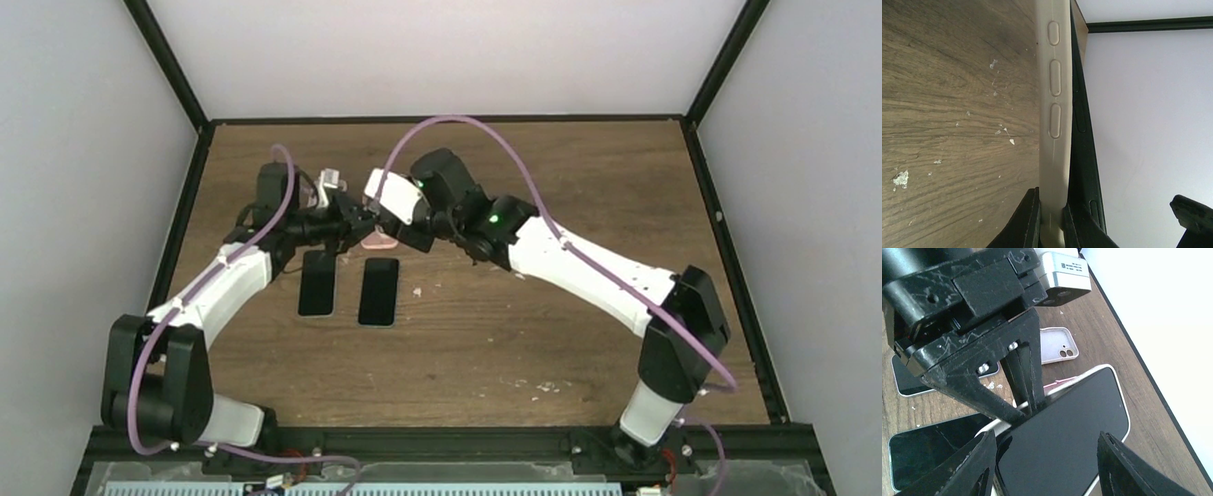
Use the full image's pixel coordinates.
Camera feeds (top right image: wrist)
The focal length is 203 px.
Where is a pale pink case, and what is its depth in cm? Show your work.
Location: (1055, 93)
Endpoints: (1040, 123), (1071, 123)
Size in the image = 1071 - 1040 = 31 px
Physical size ~ 1.1 cm
Distance = focal length * physical size / size in the image = 203 * 1.1 / 31 = 7.2 cm
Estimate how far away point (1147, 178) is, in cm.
71.7
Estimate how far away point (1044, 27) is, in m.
0.065
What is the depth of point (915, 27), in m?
0.204
